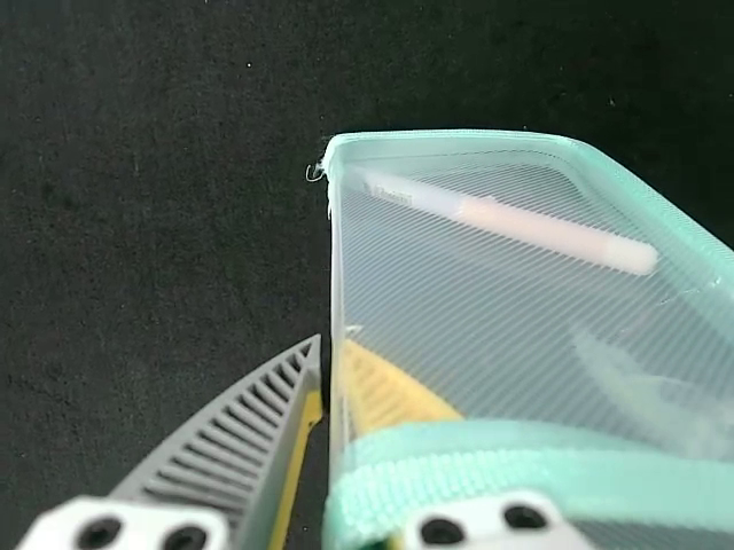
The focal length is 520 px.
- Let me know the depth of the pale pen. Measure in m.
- 0.192 m.
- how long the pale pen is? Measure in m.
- 0.108 m.
